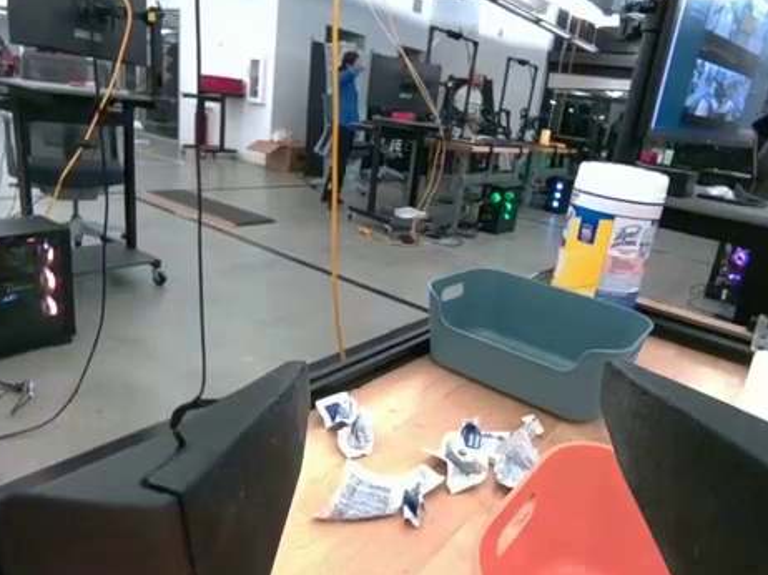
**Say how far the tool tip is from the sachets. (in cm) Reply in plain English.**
Around 28.5 centimeters, I'd say.

